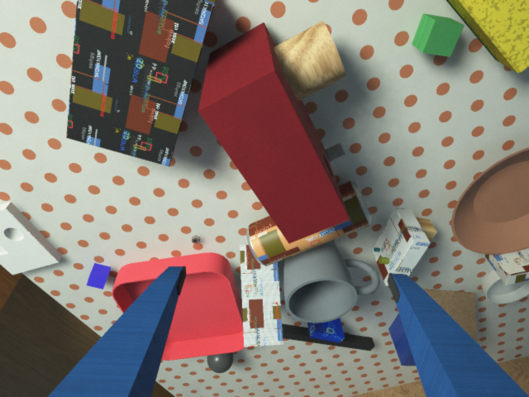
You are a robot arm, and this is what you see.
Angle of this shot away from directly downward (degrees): 38°
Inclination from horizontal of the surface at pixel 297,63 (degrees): 29°
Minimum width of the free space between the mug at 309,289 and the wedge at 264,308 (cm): 0.6 centimetres
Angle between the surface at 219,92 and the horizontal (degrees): 90°
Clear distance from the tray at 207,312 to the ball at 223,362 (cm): 0.9 centimetres
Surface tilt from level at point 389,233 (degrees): 90°
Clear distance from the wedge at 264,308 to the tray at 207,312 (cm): 1.0 centimetres
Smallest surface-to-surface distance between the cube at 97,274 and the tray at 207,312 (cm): 1.0 centimetres
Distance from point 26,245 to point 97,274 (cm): 8.7 centimetres
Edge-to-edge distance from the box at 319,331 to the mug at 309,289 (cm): 8.3 centimetres
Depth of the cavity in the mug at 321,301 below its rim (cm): 6.9 centimetres
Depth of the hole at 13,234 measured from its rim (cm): 0.7 centimetres
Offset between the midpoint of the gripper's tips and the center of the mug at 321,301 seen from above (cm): 22.7 centimetres
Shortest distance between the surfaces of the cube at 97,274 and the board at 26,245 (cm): 3.9 centimetres
